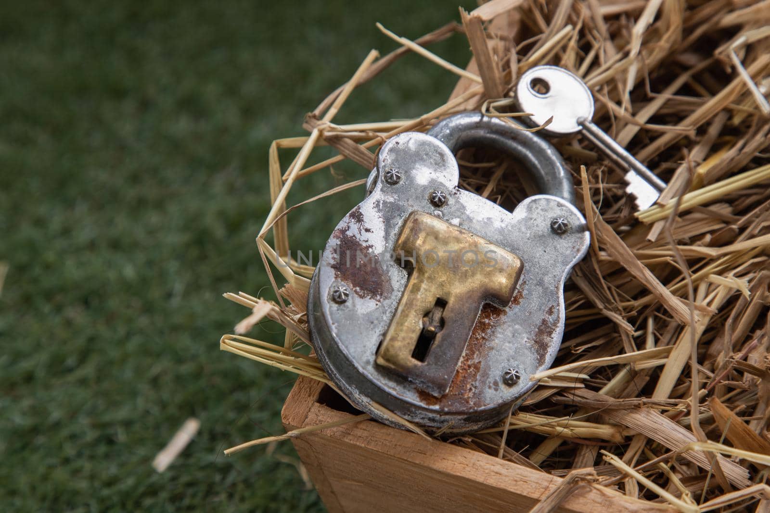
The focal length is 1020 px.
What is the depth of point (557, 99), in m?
0.271
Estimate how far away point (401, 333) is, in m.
0.233
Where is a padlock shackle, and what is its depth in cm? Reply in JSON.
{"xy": [509, 144], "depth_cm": 26.5}
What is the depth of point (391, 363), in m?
0.231
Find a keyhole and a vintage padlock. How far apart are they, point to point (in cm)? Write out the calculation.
Keyhole: pixel (429, 330), depth ~ 23.6 cm
Vintage padlock: pixel (446, 281), depth ~ 23.9 cm
Gap in the image plane ~ 1.2 cm
Depth gap = 23.9 - 23.6 = 0.3 cm
Straight-line distance = sqrt(gap in the image plane**2 + depth gap**2) = sqrt(1.2**2 + 0.3**2) = 1.2 cm
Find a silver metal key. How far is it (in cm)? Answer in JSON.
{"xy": [577, 118], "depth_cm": 27.1}
